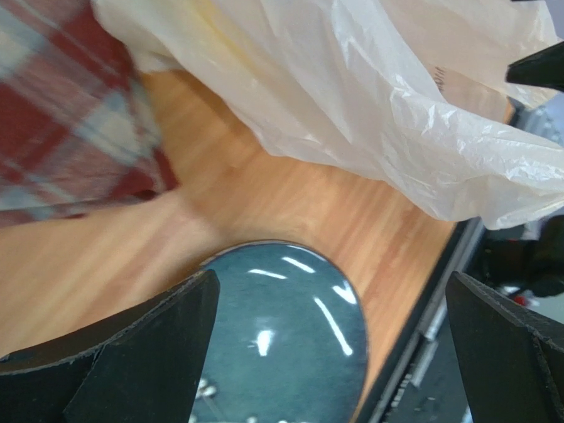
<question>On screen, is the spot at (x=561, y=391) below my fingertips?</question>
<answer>Yes.</answer>
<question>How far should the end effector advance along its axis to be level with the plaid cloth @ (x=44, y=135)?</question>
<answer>About 13.1 centimeters along the axis.</answer>
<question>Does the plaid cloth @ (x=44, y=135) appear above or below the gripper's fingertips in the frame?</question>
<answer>In the frame, the plaid cloth @ (x=44, y=135) is above the gripper's fingertips.</answer>
